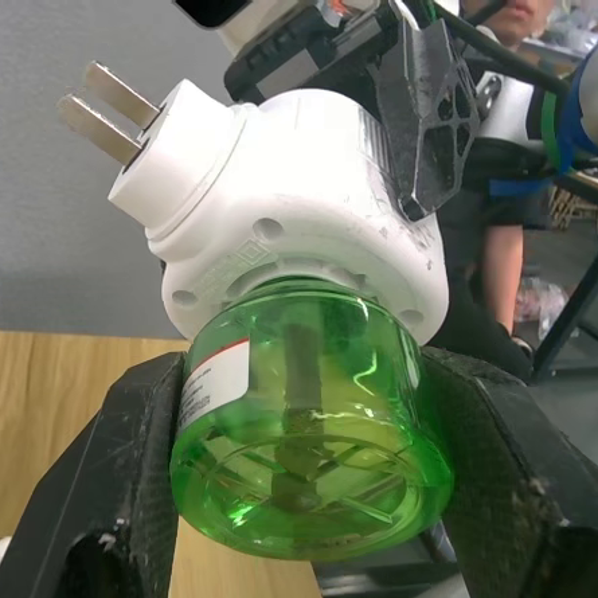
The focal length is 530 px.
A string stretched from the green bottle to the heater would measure 41 mm.
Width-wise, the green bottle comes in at 37 mm.
